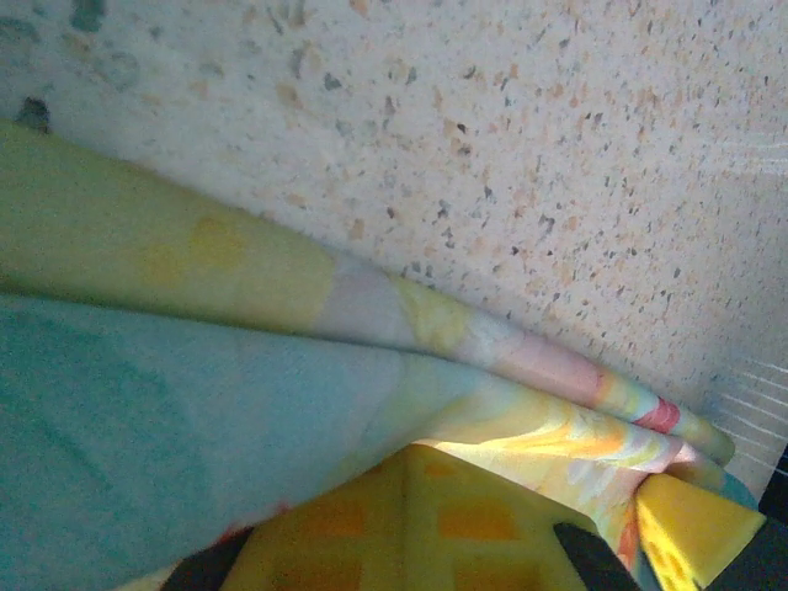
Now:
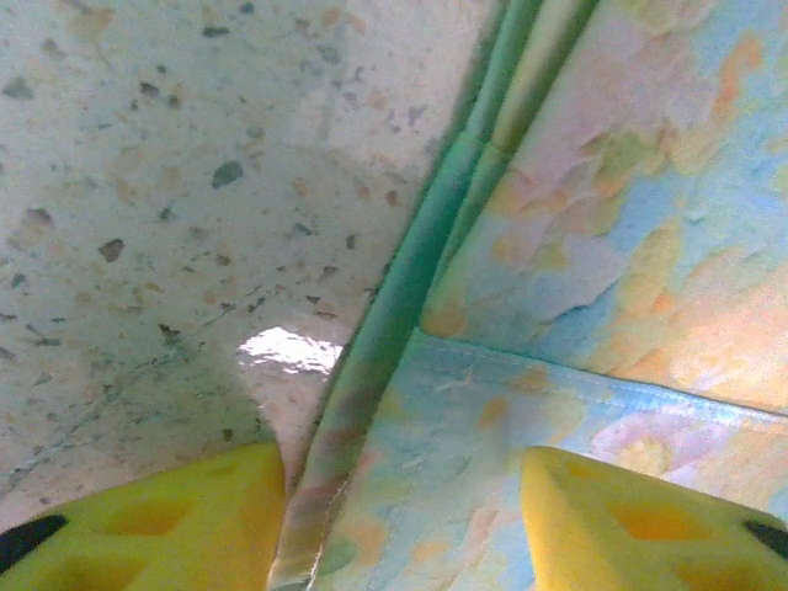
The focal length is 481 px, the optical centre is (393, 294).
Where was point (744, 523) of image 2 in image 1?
on the gripper
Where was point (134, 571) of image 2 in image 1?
on the gripper
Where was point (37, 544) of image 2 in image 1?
on the gripper
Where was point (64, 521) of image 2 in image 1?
on the gripper
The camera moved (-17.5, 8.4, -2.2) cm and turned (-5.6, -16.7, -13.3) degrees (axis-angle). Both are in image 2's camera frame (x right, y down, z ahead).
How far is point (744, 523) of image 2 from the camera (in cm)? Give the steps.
Same point in image 1: it moves with the camera, so can't triangulate
Depth ~ 6.2 cm
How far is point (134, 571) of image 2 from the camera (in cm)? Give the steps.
Same point in image 1: it moves with the camera, so can't triangulate
Depth ~ 5.8 cm
